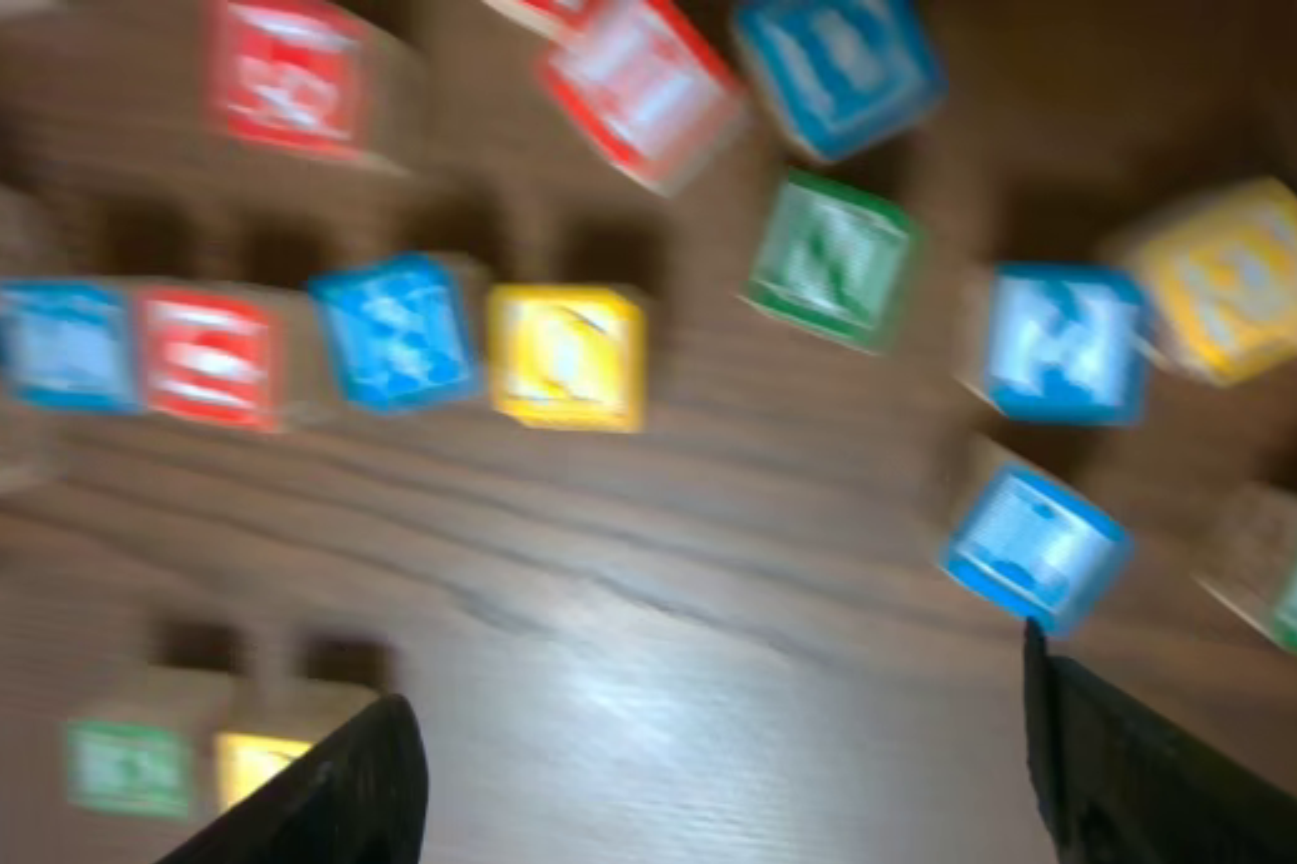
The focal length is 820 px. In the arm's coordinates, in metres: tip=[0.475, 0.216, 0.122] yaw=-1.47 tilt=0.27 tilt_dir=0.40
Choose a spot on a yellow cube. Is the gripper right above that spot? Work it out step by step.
Yellow cube: at (567, 326)
Spot straight below the gripper: (741, 496)
Offset right in the picture ≈ -0.039 m
Offset up in the picture ≈ 0.045 m
Picture right, in the arm's axes = (cos(yaw), sin(yaw)) = (cos(-1.47), sin(-1.47)) = (0.101, -0.995)
Picture up, in the arm's axes = (-sin(yaw), cos(yaw)) = (0.995, 0.101)
Move = offset right · picture right + offset up · picture up = -0.039 · (0.101, -0.995) + 0.045 · (0.995, 0.101) = (0.041, 0.043) m
Goal = tip + move = (0.475, 0.216) + (0.041, 0.043) = (0.516, 0.259) m
Distance to move = √(0.041² + 0.043²) = 0.059 m
Lined up (within 0.02 m)? 0.059 ≥ 0.02, so no
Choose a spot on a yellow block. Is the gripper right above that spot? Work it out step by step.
Yellow block: at (1235, 271)
Spot straight below the gripper: (741, 496)
Offset right in the picture ≈ 0.103 m
Offset up in the picture ≈ 0.058 m
Picture right, in the arm's axes = (cos(yaw), sin(yaw)) = (cos(-1.47), sin(-1.47)) = (0.101, -0.995)
Picture up, in the arm's axes = (-sin(yaw), cos(yaw)) = (0.995, 0.101)
Move = offset right · picture right + offset up · picture up = 0.103 · (0.101, -0.995) + 0.058 · (0.995, 0.101) = (0.068, -0.097) m
Goal = tip + move = (0.475, 0.216) + (0.068, -0.097) = (0.543, 0.119) m
Distance to move = √(0.068² + (-0.097)²) = 0.118 m
Lined up (within 0.02 m)? 0.118 ≥ 0.02, so no
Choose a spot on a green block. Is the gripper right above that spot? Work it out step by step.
Green block: at (126, 755)
Spot straight below the gripper: (741, 496)
Offset right in the picture ≈ -0.166 m
Offset up in the picture ≈ -0.073 m
Picture right, in the arm's axes = (cos(yaw), sin(yaw)) = (cos(-1.47), sin(-1.47)) = (0.101, -0.995)
Picture up, in the arm's axes = (-sin(yaw), cos(yaw)) = (0.995, 0.101)
Move = offset right · picture right + offset up · picture up = -0.166 · (0.101, -0.995) + (-0.073) · (0.995, 0.101) = (-0.089, 0.158) m
Goal = tip + move = (0.475, 0.216) + (-0.089, 0.158) = (0.386, 0.374) m
Distance to move = √((-0.089)² + 0.158²) = 0.181 m
Lined up (within 0.02 m)? 0.181 ≥ 0.02, so no
